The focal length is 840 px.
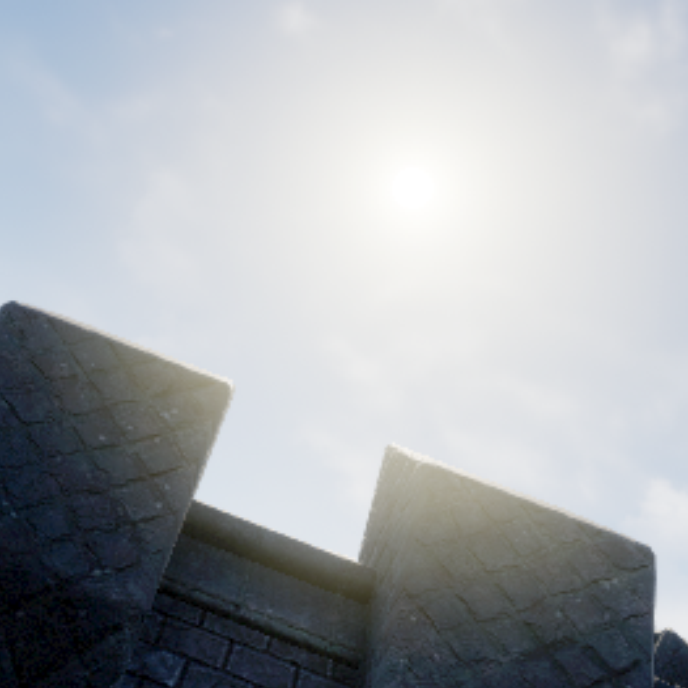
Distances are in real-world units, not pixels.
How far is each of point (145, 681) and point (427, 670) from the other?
1408mm

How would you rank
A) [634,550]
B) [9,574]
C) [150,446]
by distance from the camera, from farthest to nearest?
[634,550] → [150,446] → [9,574]

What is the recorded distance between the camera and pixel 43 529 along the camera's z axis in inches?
167

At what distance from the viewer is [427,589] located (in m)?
4.61

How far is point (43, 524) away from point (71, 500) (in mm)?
164

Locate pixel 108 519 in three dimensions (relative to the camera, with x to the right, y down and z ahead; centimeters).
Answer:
(-117, 81, 433)

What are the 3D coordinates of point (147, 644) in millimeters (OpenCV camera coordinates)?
(-1024, 1473, 4661)

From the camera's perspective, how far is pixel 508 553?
4.79 metres

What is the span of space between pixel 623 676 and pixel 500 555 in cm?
78

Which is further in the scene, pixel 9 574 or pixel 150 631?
pixel 150 631

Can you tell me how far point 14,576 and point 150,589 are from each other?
634 millimetres

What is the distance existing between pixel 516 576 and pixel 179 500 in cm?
179

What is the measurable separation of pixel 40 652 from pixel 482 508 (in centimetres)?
231

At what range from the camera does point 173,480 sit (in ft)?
14.7

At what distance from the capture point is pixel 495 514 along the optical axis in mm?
4854

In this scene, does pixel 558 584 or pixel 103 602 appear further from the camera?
pixel 558 584

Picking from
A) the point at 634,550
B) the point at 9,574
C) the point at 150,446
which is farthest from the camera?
the point at 634,550

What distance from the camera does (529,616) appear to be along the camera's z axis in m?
4.68

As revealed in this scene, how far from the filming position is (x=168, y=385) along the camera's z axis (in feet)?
15.3

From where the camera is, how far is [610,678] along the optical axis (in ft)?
15.3

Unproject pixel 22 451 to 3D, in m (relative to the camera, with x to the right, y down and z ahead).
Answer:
(-1.63, 0.50, 4.34)

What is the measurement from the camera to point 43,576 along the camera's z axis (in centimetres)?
418
